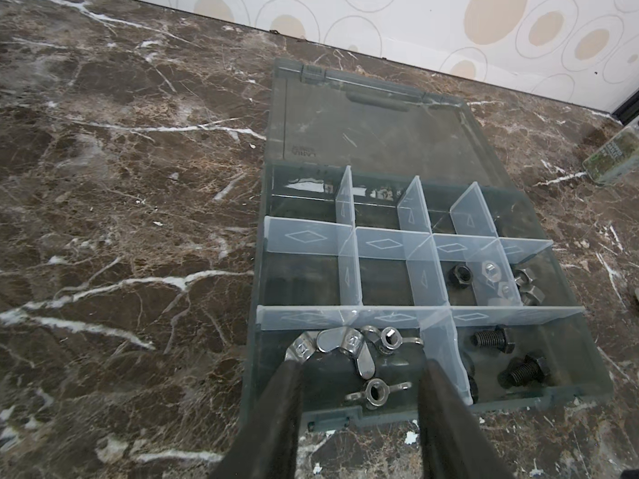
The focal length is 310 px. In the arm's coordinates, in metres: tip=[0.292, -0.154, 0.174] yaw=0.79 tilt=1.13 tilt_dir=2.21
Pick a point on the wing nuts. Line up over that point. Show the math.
Wing nuts: pixel (346, 343)
Spot straight below the gripper: (286, 423)
Error right in the picture ~ 0.038 m
Error up in the picture ~ 0.049 m
Picture right, in the arm's axes = (cos(yaw), sin(yaw)) = (cos(0.79), sin(0.79)) = (0.704, 0.710)
Picture up, in the arm's axes = (-sin(yaw), cos(yaw)) = (-0.710, 0.704)
Move = error right * picture right + error up * picture up = 0.038 * (0.704, 0.710) + 0.049 * (-0.710, 0.704) = (-0.008, 0.061) m
Goal = tip + move = (0.292, -0.154) + (-0.008, 0.061) = (0.284, -0.093) m
Distance to move = sqrt((-0.008)**2 + 0.061**2) = 0.062 m
Lined up to begin with (within 0.02 m)? 0.062 >= 0.02, so no
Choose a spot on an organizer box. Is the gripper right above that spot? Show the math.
Organizer box: pixel (340, 418)
Spot straight below the gripper: (286, 423)
Error right in the picture ~ 0.027 m
Error up in the picture ~ 0.000 m
Picture right, in the arm's axes = (cos(yaw), sin(yaw)) = (cos(0.79), sin(0.79)) = (0.704, 0.710)
Picture up, in the arm's axes = (-sin(yaw), cos(yaw)) = (-0.710, 0.704)
Move = error right * picture right + error up * picture up = 0.027 * (0.704, 0.710) + 0.000 * (-0.710, 0.704) = (0.019, 0.019) m
Goal = tip + move = (0.292, -0.154) + (0.019, 0.019) = (0.311, -0.135) m
Distance to move = sqrt(0.019**2 + 0.019**2) = 0.027 m
Lined up (within 0.02 m)? 0.027 >= 0.02, so no
